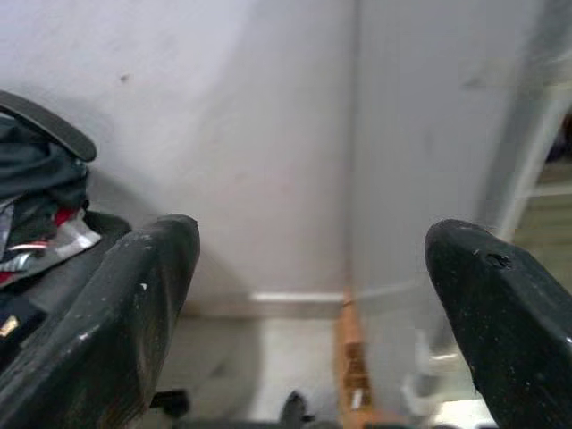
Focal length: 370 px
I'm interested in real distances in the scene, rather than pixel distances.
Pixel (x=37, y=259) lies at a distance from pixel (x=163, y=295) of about 0.56 m.
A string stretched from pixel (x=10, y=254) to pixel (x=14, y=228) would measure 0.04 m.
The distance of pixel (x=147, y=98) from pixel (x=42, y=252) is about 0.31 m.
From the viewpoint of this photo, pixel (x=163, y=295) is 0.07 m away.
